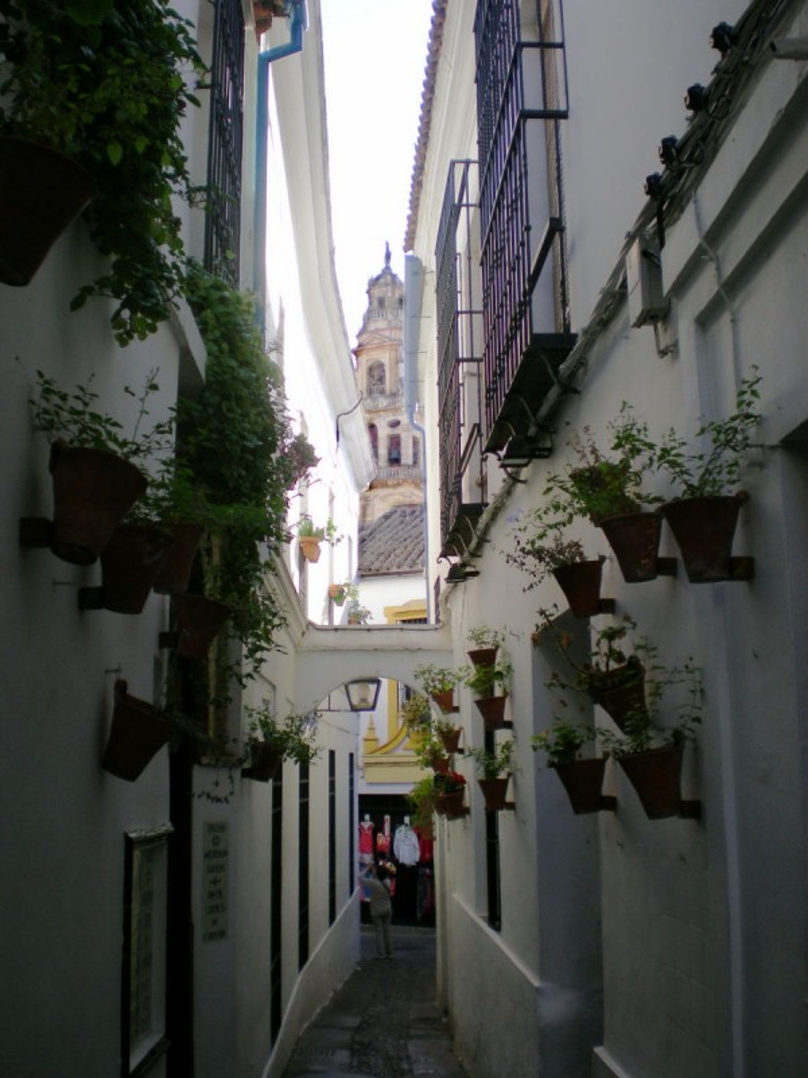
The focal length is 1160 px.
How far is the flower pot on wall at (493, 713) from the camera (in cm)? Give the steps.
Opposite edges: (490, 696), (495, 730)
Physical size ≈ 25.9 cm
Size in the image = √((495 - 490)² + (730 - 696)²) = 34 px
Distance from the camera = focal length × physical size / size in the image = 1160 × 25.9 / 34 = 883.6 cm
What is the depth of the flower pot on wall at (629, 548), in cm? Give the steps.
Opposite edges: (630, 513), (630, 583)
Physical size ≈ 26.7 cm
Size in the image = 583 - 513 = 70 px
Distance from the camera = focal length × physical size / size in the image = 1160 × 26.7 / 70 = 442.5 cm
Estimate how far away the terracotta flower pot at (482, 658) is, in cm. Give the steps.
Opposite edges: (467, 655), (498, 651)
Physical size ≈ 23.9 cm
Size in the image = √((498 - 467)² + (655 - 651)²) = 31 px
Distance from the camera = focal length × physical size / size in the image = 1160 × 23.9 / 31 = 894.3 cm
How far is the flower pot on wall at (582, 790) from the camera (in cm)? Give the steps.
Opposite edges: (580, 758), (580, 815)
Physical size ≈ 26.8 cm
Size in the image = 815 - 758 = 57 px
Distance from the camera = focal length × physical size / size in the image = 1160 × 26.8 / 57 = 545.4 cm
